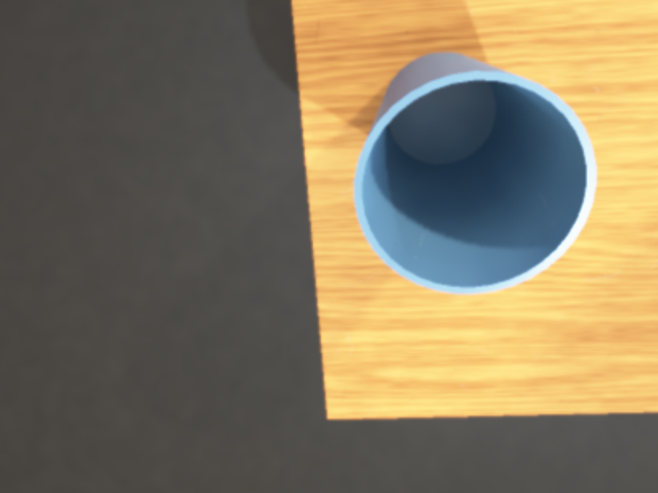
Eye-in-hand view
<question>Tell me the distance between the point at (24, 368) and the cup seen at (471, 176). Use millimetres.</question>
<answer>Looks like 308 millimeters.</answer>
<question>depth from camera for the point at (66, 490)
Use millimetres.</question>
<answer>Estimated at 476 millimeters.</answer>
<question>Say the depth of the cup seen at (471, 176). Use millimetres.</question>
<answer>Close to 327 millimeters.</answer>
<question>What's the spatial distance between the point at (613, 28) and the point at (66, 490) in millimetres?</question>
<answer>Roughly 460 millimeters.</answer>
<question>Between the point at (112, 23) and the point at (24, 368), which is at greater depth?</question>
<answer>The point at (24, 368) is further away.</answer>
<question>how far between the point at (400, 261) and the point at (150, 12)
Use millimetres.</question>
<answer>Close to 183 millimeters.</answer>
<question>the depth at the point at (613, 28) in millimetres?</question>
<answer>About 315 millimeters.</answer>
